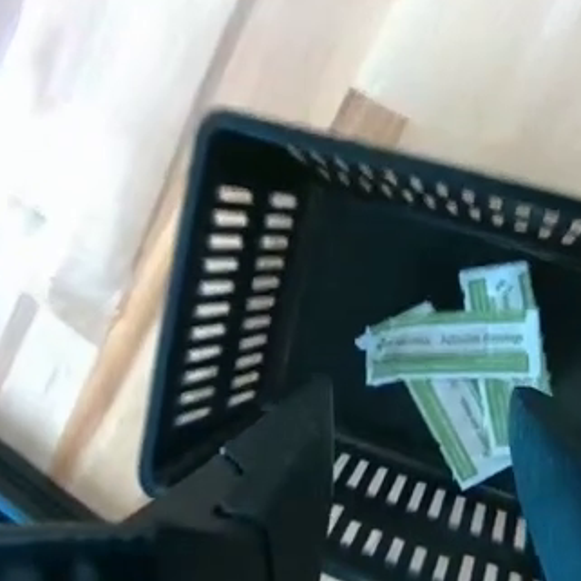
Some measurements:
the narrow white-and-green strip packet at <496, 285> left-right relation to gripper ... right
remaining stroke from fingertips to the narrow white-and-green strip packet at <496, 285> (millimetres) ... 78
